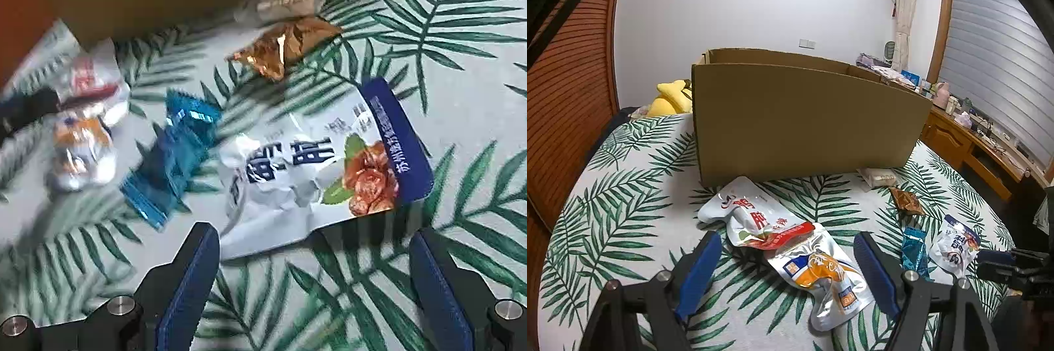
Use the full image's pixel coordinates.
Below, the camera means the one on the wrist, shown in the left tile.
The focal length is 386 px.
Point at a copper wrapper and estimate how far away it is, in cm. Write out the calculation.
Position in the image: (283, 45)
Endpoints: (273, 27), (297, 63)
Apparent size = √((297 − 273)² + (63 − 27)²) = 43 px
Physical size ≈ 2.4 cm
Distance from the camera = focal length × physical size / apparent size = 386 × 2.4 / 43 = 21.5 cm
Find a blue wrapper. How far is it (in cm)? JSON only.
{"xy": [174, 154], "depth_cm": 17.7}
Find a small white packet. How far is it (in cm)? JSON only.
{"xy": [287, 2], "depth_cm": 23.7}
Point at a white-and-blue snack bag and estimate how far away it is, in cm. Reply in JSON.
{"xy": [324, 168], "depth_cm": 14.0}
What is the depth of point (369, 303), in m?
0.12
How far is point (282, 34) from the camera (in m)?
0.20
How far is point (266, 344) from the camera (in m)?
0.12
